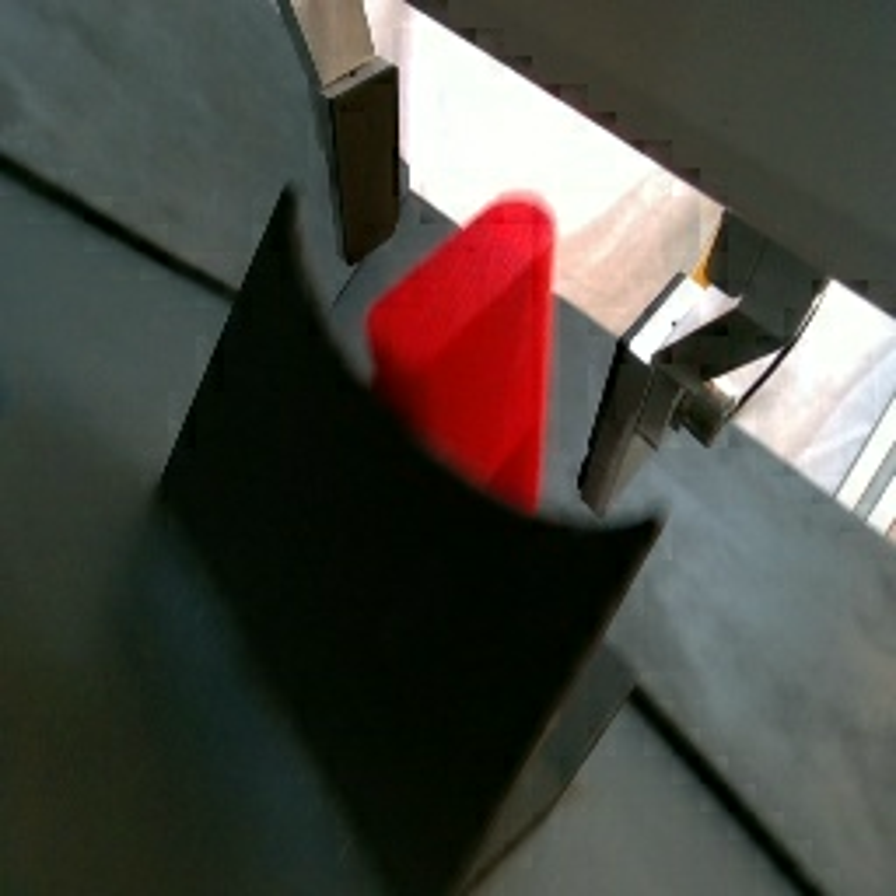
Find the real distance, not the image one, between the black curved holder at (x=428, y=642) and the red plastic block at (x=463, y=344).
Around 4.9 cm
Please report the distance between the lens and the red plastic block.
Around 12.2 cm
